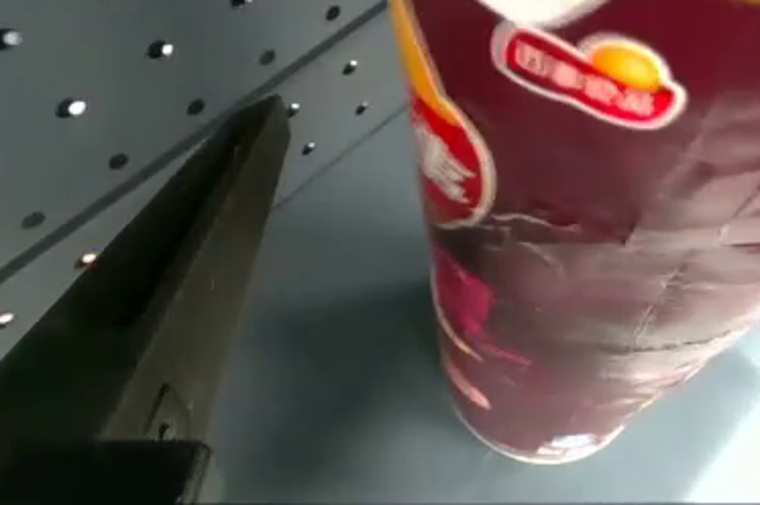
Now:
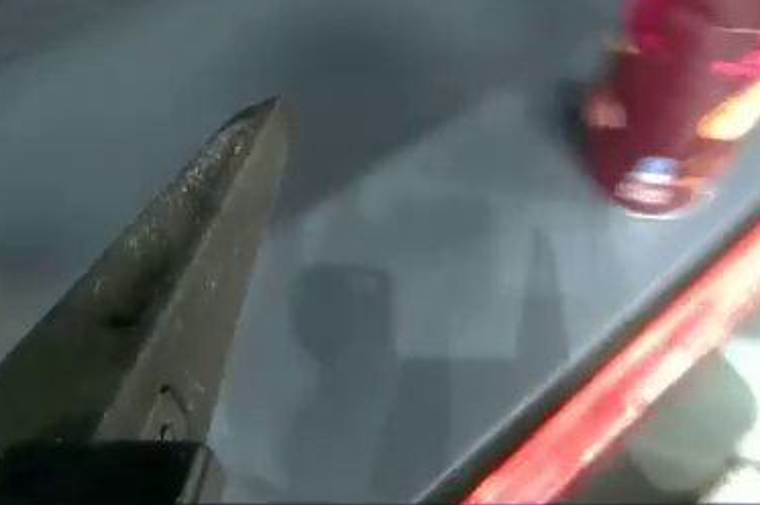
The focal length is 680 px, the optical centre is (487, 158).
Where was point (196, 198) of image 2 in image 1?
on the gripper
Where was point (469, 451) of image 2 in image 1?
out of view
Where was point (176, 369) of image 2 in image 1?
on the gripper
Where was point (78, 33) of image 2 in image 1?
out of view
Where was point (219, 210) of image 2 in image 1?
on the gripper
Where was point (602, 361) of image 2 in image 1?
out of view
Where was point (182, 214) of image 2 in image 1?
on the gripper
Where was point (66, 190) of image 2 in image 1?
out of view
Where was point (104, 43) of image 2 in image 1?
out of view
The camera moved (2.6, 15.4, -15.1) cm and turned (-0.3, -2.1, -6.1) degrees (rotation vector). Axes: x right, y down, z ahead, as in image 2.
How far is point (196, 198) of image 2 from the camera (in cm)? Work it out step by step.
Same point in image 1: it moves with the camera, so can't triangulate
Depth by eye ≈ 9.6 cm
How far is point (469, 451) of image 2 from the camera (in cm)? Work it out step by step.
Same point in image 1: out of view, so can't triangulate
Depth by eye ≈ 23.4 cm
